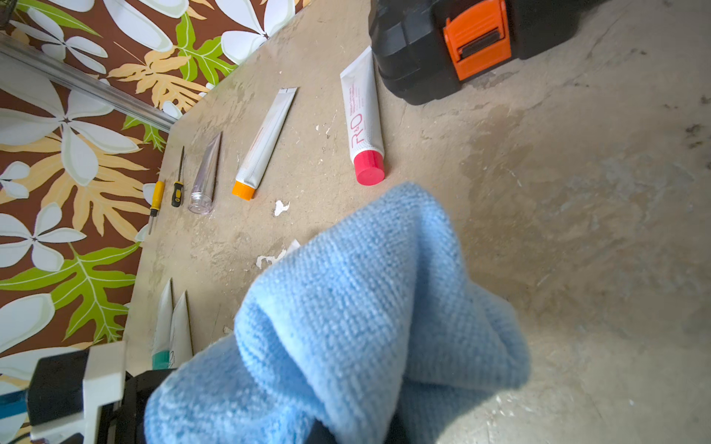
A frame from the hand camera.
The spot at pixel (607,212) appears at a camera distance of 14.8 cm.
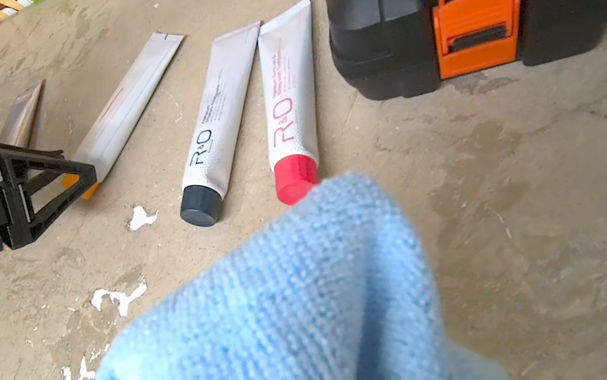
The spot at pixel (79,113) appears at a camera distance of 42.7 cm.
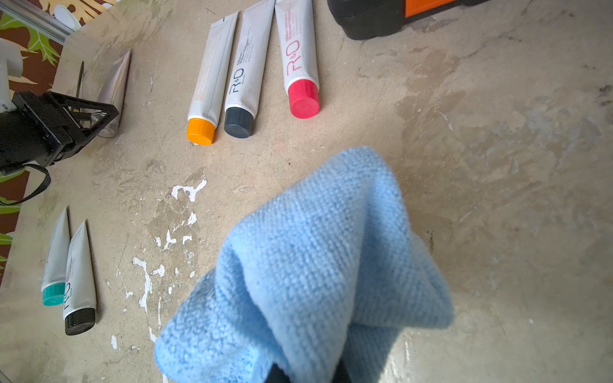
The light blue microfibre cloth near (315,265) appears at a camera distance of 6.8 cm.
